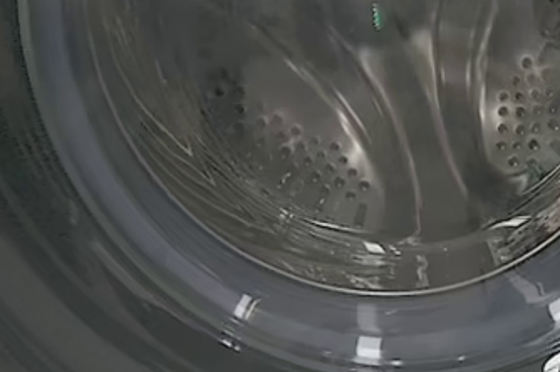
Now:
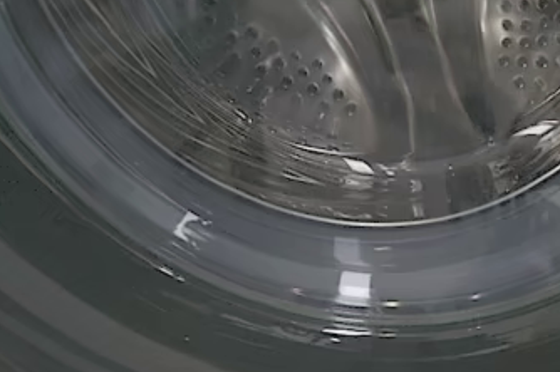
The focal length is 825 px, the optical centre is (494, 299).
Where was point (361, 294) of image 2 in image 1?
[373, 354]
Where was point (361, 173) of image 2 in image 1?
[373, 252]
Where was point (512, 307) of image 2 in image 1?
[497, 362]
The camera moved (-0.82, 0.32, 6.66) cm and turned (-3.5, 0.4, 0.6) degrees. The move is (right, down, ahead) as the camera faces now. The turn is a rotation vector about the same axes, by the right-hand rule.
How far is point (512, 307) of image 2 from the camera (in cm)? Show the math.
Same point in image 1: (497, 362)
Lens distortion: small
With the camera's turn undone = (497, 362) rotated by (3.5, -0.4, -0.6) degrees = (492, 311)
Shift in x = 492 - 512 = -20 px
Pixels from centre = 492 - 494 = -2 px
Depth = (focal length * move right - pixels from centre * move ahead) / shift = (825 * (-0.82) - (-2) * 6.66) / (-20) = (-676.5 - (-13.32)) / (-20) = -663.18 / (-20) = 33.2 cm
